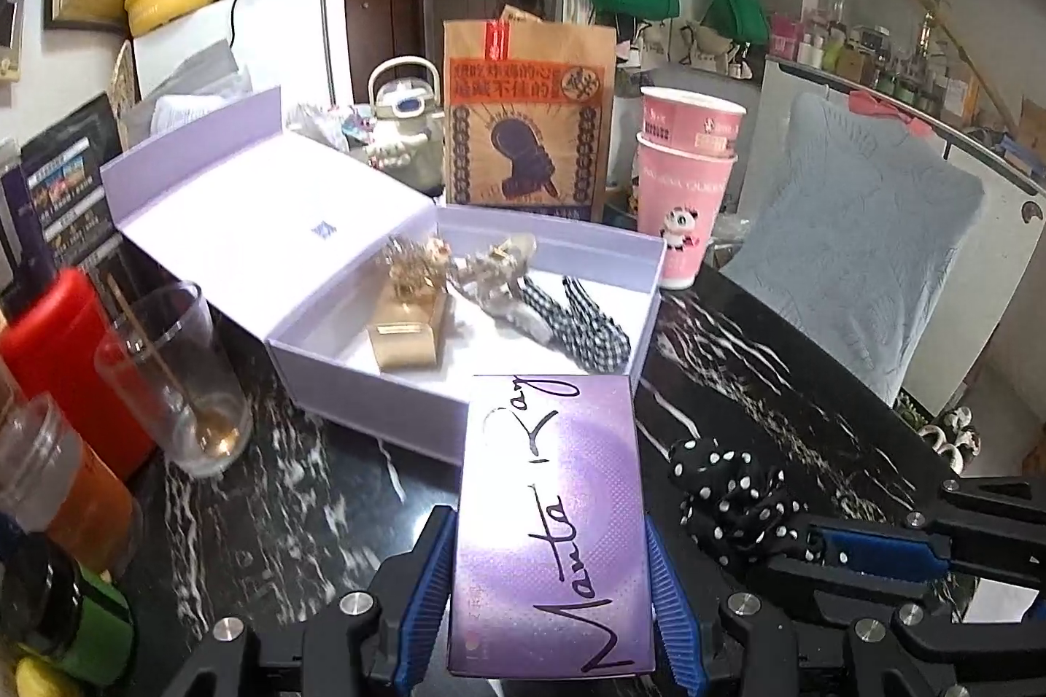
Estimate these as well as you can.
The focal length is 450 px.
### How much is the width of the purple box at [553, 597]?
1.9 inches

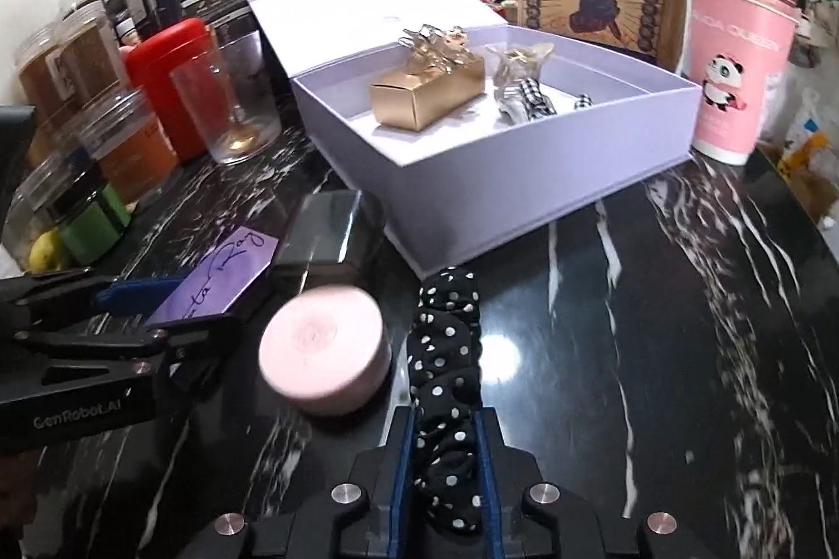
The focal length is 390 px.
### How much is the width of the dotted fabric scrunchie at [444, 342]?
0.9 inches

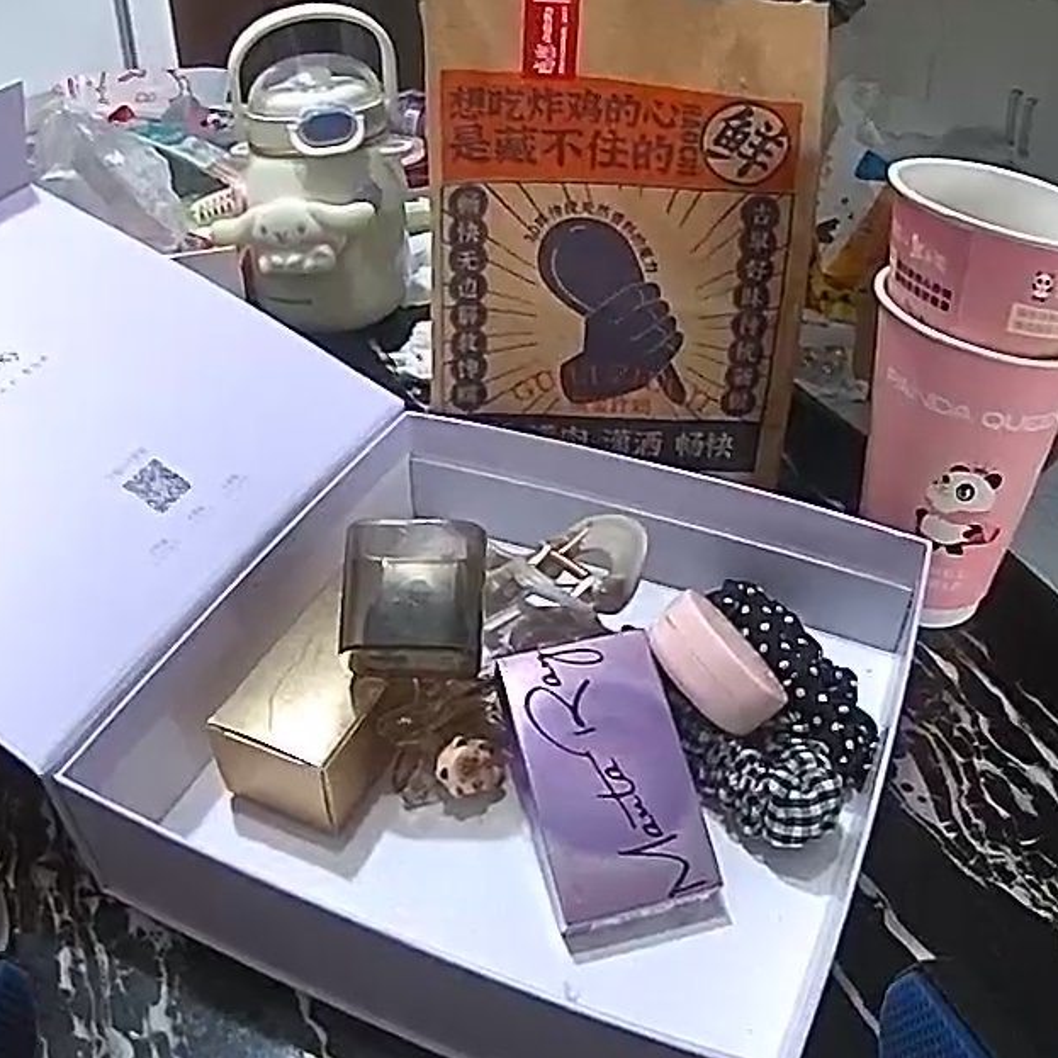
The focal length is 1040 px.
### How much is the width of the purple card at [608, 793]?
2.0 inches

